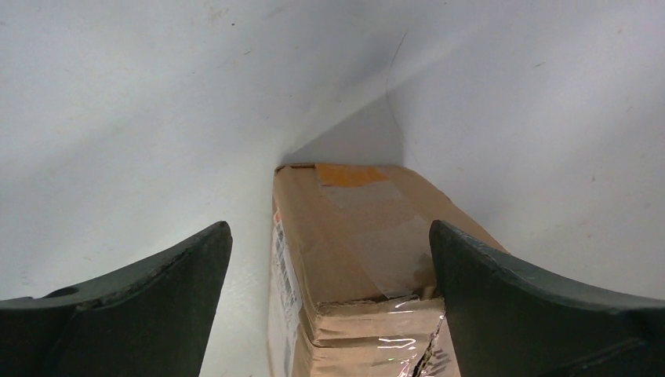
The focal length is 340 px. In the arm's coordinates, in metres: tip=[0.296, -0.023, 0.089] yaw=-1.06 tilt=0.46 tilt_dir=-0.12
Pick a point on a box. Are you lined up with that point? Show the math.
Box: pixel (356, 318)
Going straight down, the gripper lands at: (295, 156)
Gap right in the image: about 0.002 m
Gap up in the image: about -0.019 m
Image right, in the arm's axes = (cos(yaw), sin(yaw)) = (cos(-1.06), sin(-1.06)) = (0.489, -0.872)
Image up, in the arm's axes = (-sin(yaw), cos(yaw)) = (0.872, 0.489)
Move = gap right * image right + gap up * image up = 0.002 * (0.489, -0.872) + (-0.019) * (0.872, 0.489) = (-0.016, -0.011) m
Target = tip + move = (0.296, -0.023) + (-0.016, -0.011) = (0.280, -0.034) m
Distance to move = sqrt((-0.016)^2 + (-0.011)^2) = 0.019 m
Lined up (within 0.02 m)? 0.019 < 0.02, so yes
